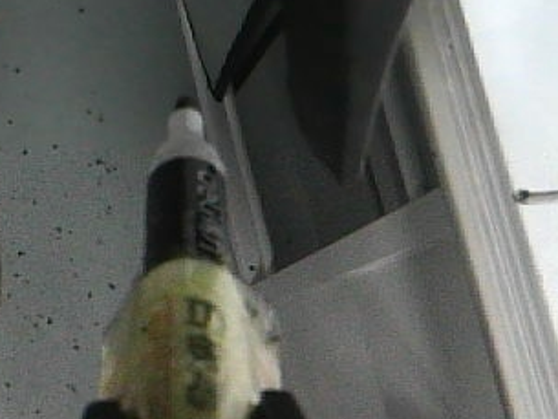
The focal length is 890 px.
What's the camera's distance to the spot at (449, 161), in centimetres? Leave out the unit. 28.7
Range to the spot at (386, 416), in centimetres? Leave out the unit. 49.8
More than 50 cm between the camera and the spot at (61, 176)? Yep
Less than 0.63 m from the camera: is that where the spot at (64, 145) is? Nope
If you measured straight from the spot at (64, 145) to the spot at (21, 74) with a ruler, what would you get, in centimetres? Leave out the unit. 11.0
